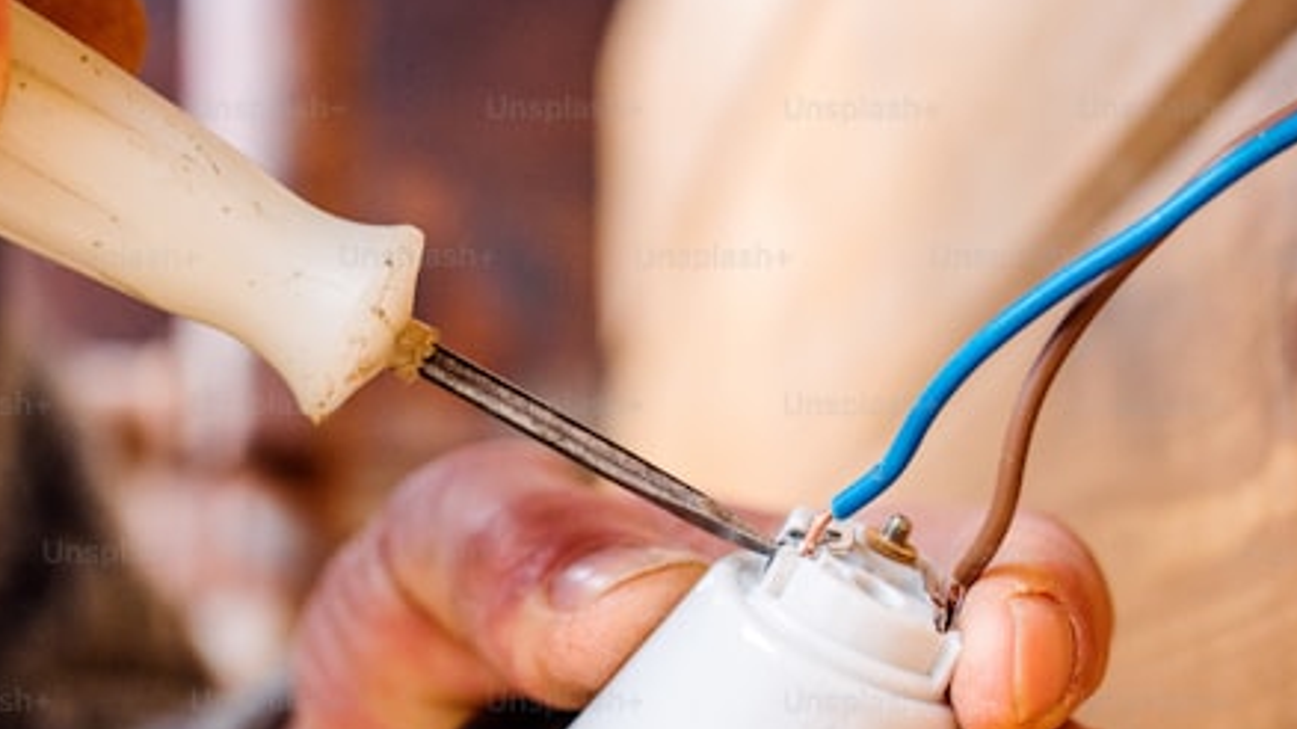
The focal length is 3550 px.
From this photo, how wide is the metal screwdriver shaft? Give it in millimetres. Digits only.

4

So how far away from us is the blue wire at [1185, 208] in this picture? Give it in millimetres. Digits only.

388

